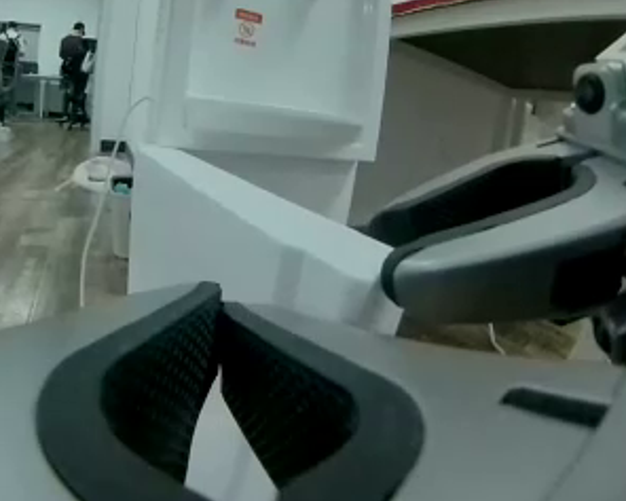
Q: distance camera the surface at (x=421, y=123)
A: The surface at (x=421, y=123) sits about 1127 millimeters away.
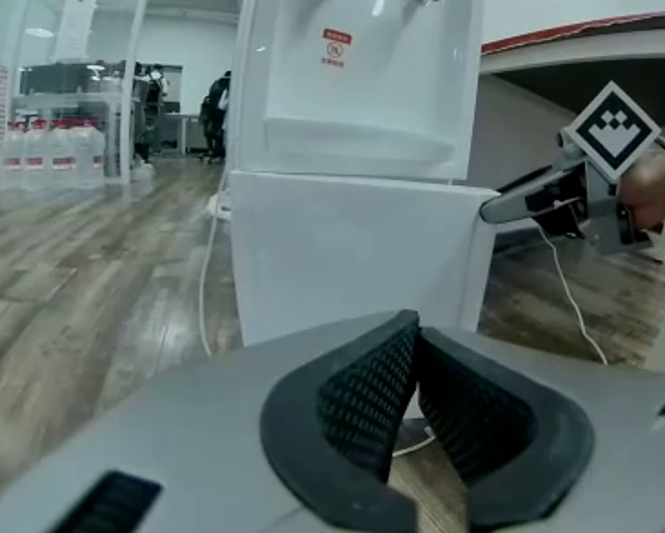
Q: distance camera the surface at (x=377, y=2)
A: The surface at (x=377, y=2) sits about 234 millimeters away.
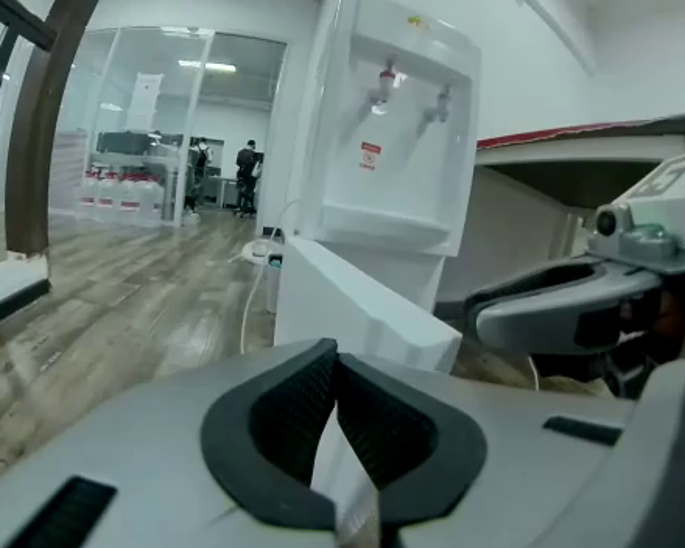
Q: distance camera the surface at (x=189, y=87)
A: The surface at (x=189, y=87) sits about 1772 millimeters away.
